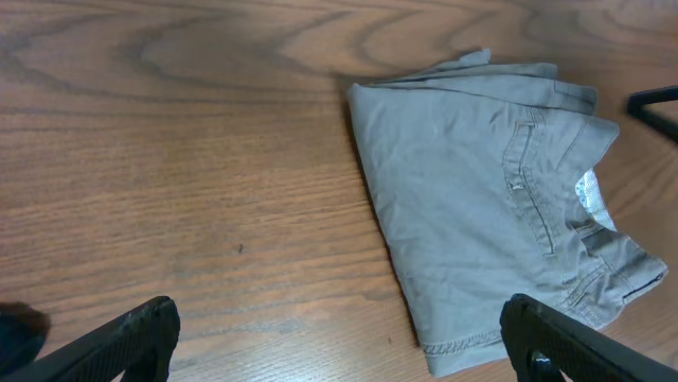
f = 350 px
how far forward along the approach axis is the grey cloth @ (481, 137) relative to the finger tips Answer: approximately 27.9 cm
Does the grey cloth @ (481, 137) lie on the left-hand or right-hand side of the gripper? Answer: right
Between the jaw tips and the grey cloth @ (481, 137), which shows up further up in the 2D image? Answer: the grey cloth @ (481, 137)
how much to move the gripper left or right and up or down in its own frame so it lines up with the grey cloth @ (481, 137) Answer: 14.6 cm right / 3.6 cm down
